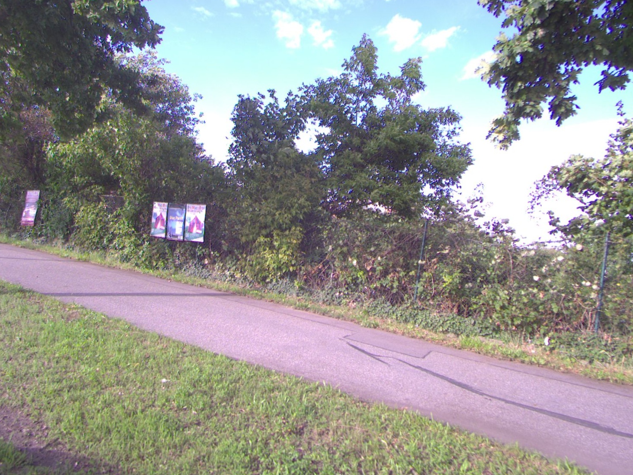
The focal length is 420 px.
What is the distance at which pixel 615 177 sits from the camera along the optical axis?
25.7ft

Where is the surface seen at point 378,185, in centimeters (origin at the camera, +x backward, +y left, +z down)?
(-960, -137, -112)

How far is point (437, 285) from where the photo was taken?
7.02 metres

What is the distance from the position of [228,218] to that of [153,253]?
8.89 feet

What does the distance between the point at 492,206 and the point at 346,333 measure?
11.7ft

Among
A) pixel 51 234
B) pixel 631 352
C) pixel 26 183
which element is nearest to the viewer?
pixel 631 352

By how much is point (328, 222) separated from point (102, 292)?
4694 millimetres

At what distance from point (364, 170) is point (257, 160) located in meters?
2.51

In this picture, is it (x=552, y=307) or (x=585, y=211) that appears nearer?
(x=552, y=307)

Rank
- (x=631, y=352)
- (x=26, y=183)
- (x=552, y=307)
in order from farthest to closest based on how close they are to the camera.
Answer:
(x=26, y=183) → (x=552, y=307) → (x=631, y=352)

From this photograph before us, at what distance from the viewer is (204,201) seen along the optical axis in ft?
35.1

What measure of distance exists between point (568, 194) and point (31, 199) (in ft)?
51.5

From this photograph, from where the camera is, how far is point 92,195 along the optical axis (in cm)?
1237

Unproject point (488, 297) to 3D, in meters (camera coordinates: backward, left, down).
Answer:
(-6.84, -2.74, 0.93)

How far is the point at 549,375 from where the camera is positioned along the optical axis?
559cm

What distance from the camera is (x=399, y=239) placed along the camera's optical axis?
8053 millimetres

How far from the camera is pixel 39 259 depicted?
35.3 ft

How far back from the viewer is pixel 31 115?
14556 mm

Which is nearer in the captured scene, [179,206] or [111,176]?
[179,206]

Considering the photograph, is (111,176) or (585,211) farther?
(111,176)

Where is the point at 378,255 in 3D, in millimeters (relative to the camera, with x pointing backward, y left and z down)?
(-8168, -1178, 348)

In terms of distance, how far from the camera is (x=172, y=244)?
1074 centimetres

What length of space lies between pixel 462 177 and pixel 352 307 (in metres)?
3.89
